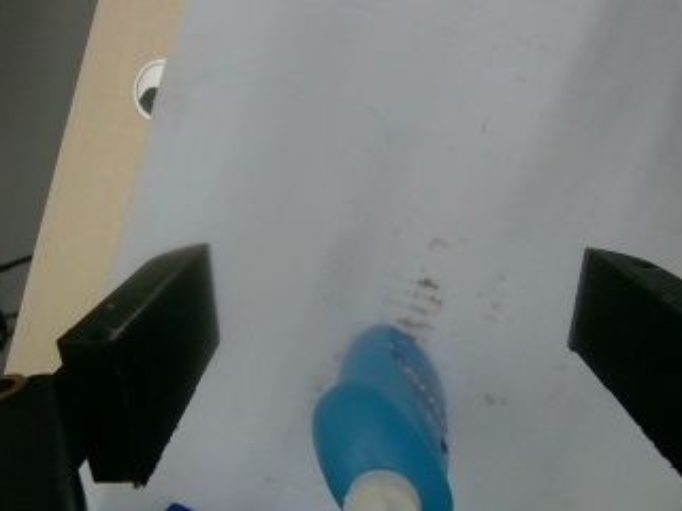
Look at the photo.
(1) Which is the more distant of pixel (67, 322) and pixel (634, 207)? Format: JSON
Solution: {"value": "pixel (67, 322)"}
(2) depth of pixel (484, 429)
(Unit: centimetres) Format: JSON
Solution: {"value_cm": 36.2}
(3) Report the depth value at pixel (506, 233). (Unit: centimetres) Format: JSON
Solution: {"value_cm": 35.2}
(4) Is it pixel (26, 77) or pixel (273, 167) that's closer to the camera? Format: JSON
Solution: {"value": "pixel (273, 167)"}
